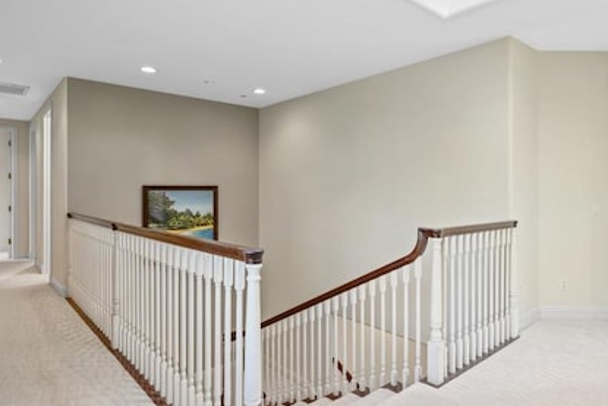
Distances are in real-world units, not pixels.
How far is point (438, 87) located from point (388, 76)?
0.70 m

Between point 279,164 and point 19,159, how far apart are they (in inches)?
191

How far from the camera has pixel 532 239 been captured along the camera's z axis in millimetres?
3812

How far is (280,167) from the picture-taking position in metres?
6.29

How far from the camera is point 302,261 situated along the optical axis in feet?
19.4

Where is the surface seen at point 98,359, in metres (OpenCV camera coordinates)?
(-1.48, 1.14, 3.13)

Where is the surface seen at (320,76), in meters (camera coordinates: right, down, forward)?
(0.20, -1.48, 4.90)

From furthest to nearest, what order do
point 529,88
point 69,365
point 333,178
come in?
1. point 333,178
2. point 529,88
3. point 69,365

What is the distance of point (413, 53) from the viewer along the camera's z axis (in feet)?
13.1

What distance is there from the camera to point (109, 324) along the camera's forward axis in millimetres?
3464

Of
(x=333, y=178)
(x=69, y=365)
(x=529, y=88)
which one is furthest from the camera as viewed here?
(x=333, y=178)

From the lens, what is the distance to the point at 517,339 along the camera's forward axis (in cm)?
339

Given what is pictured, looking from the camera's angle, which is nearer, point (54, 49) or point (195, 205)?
point (54, 49)

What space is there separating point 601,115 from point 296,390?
3914 millimetres

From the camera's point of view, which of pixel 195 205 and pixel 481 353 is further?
pixel 195 205

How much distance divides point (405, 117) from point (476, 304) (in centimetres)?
215

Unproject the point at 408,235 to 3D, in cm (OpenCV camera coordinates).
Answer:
(113, 34, 445)

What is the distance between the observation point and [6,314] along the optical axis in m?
4.26

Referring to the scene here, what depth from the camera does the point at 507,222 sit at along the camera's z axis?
11.2 feet

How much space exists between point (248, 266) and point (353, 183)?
350 centimetres

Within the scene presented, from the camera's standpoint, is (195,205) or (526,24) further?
(195,205)

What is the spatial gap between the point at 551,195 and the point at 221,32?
3.35 metres

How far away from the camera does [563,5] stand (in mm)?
2905
